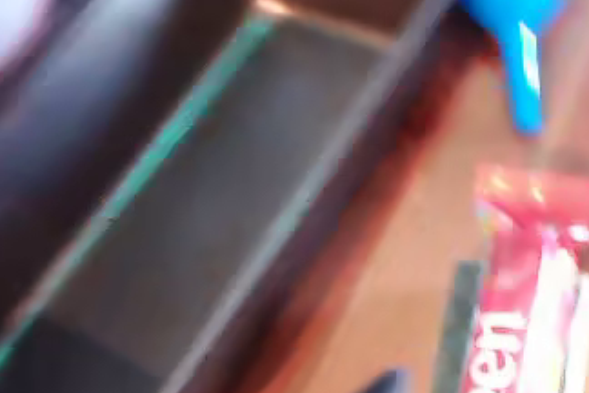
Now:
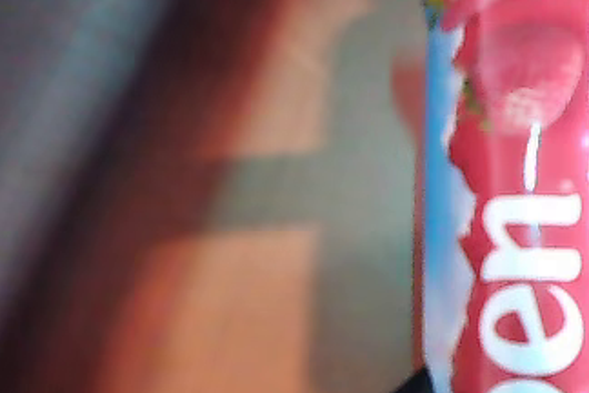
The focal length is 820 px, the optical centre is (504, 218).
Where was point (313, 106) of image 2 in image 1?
[418, 219]
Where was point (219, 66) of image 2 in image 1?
[376, 198]
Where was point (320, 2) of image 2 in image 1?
[430, 170]
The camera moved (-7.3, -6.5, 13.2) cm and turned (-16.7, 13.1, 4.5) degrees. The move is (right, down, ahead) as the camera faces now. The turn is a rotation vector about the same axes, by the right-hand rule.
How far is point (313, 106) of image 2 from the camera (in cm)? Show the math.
In image 1: (418, 219)
Lens distortion: small
With the camera's turn undone = (418, 219) rotated by (16.7, -13.1, -4.5) degrees = (201, -19)
Parallax in y = -19 - 106 = -125 px
Pixels from centre = -19 - 218 = -237 px
Depth = (focal length · move down - pixels from centre · move ahead) / parallax = (820 · (-6.5) - (-237) · 13.2) / (-125) = (-5330 - (-3128.4)) / (-125) = -2201.6 / (-125) = 17.6 cm
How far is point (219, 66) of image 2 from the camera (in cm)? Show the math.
In image 1: (376, 198)
Lens distortion: small
With the camera's turn undone = (376, 198) rotated by (16.7, -13.1, -4.5) degrees = (148, -41)
Parallax in y = -41 - 66 = -107 px
Pixels from centre = -41 - 218 = -259 px
Depth = (focal length · move down - pixels from centre · move ahead) / parallax = (820 · (-6.5) - (-259) · 13.2) / (-107) = (-5330 - (-3418.8)) / (-107) = -1911.2 / (-107) = 17.9 cm
